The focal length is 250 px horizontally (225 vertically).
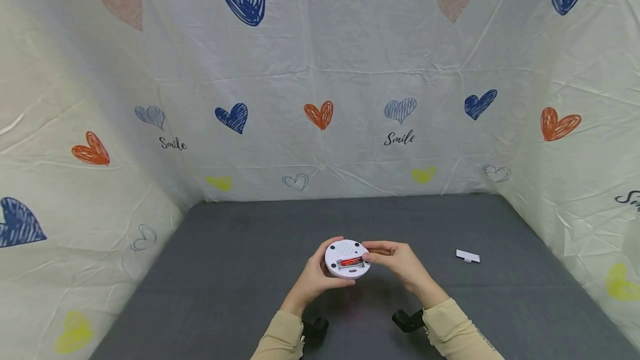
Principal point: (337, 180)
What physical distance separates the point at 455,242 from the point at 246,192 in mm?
628

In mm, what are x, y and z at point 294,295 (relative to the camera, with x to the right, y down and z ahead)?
(-76, 228, 440)

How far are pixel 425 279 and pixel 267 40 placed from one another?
57.6 cm

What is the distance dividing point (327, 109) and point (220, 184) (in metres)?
0.42

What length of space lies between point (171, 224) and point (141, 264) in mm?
146

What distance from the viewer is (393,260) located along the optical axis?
450 mm

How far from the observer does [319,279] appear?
0.45 m

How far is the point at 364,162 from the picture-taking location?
71.2cm

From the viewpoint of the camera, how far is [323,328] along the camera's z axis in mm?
456

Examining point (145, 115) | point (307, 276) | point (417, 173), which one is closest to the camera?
point (307, 276)

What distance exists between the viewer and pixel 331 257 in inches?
18.41

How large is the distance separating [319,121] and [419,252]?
0.44 meters

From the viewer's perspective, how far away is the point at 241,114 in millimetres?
593

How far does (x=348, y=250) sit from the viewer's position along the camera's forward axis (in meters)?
0.49

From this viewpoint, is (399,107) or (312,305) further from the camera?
(399,107)

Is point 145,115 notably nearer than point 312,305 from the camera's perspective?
No

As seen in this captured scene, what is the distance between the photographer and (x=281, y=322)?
407mm

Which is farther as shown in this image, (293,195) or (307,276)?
(293,195)

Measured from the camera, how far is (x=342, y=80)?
559 mm

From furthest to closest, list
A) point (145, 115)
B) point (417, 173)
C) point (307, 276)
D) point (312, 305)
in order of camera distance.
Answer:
point (417, 173) → point (145, 115) → point (312, 305) → point (307, 276)

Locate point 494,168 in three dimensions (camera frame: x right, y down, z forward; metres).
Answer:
(0.477, -0.039, 0.745)

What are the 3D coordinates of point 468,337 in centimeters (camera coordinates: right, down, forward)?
(19.4, 25.6, 36.2)

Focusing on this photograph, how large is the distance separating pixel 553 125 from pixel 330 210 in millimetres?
590
